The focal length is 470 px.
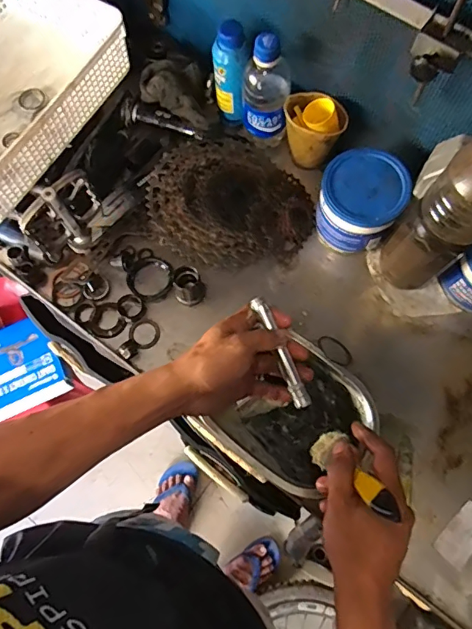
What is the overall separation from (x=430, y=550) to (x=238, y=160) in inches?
21.55

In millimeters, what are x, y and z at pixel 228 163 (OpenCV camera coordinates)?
(-10, -215, 671)

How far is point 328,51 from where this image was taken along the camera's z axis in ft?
1.821

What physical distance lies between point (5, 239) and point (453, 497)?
65.1 centimetres

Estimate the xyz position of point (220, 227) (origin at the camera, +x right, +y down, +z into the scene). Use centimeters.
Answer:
(-2.1, -11.5, 62.7)

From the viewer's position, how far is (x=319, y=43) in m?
0.551

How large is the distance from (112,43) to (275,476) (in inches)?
22.76

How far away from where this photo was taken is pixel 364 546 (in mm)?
406

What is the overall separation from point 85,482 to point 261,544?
519mm

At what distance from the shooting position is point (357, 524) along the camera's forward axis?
41.7cm

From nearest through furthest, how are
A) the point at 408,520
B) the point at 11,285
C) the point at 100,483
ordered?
1. the point at 408,520
2. the point at 11,285
3. the point at 100,483

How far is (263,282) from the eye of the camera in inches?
25.08

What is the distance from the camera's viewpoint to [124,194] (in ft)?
2.096

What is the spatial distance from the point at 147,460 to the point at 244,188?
95.4cm

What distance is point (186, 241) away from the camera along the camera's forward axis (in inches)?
24.68

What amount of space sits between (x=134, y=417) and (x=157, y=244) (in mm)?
292

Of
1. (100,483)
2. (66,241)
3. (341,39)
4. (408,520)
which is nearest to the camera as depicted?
(408,520)

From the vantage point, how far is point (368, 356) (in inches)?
23.84

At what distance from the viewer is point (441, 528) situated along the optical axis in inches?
20.84

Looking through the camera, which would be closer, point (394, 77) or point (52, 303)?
point (394, 77)

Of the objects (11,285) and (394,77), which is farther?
(11,285)

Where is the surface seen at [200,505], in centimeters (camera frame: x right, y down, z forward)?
(-10.0, 53.8, 132.7)
